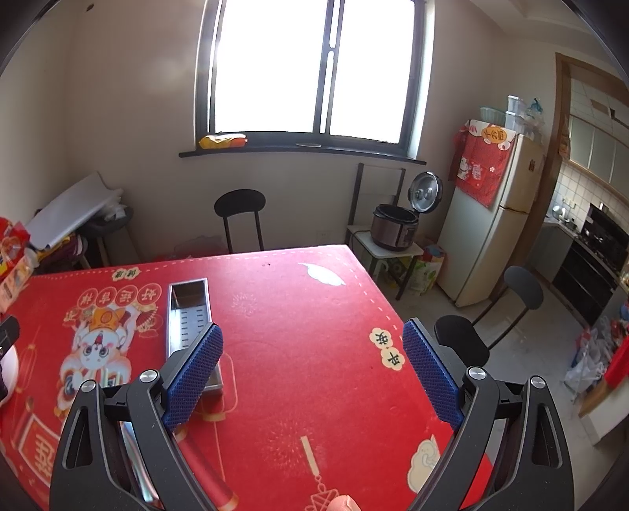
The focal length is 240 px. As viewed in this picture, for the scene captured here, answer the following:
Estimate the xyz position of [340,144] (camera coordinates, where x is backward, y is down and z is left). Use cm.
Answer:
(-143.1, -74.9, -19.1)

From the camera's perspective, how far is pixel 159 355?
388mm

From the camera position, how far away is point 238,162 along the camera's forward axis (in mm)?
1182

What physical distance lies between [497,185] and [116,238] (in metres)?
2.329

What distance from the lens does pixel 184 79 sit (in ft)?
2.775

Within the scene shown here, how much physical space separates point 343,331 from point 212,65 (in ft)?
4.516

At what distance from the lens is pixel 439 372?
0.075 meters

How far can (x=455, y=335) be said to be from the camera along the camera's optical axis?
2.846ft

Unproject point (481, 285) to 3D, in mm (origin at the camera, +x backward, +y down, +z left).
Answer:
(-1554, 187, -1337)

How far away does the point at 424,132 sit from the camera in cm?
138.9

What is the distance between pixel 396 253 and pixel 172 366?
55.44 inches

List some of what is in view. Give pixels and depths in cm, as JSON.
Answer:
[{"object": "rice cooker", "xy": [395, 226], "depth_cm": 128.4}, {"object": "cloth", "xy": [315, 315], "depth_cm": 53.3}]

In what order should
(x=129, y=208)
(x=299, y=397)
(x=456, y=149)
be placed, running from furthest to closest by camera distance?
(x=456, y=149) → (x=129, y=208) → (x=299, y=397)

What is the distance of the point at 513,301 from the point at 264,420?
2.513 meters

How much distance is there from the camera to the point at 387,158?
1417 mm

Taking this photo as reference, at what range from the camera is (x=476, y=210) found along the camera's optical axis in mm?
1363

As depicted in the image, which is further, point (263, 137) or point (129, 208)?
point (263, 137)

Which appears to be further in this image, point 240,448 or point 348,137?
point 348,137
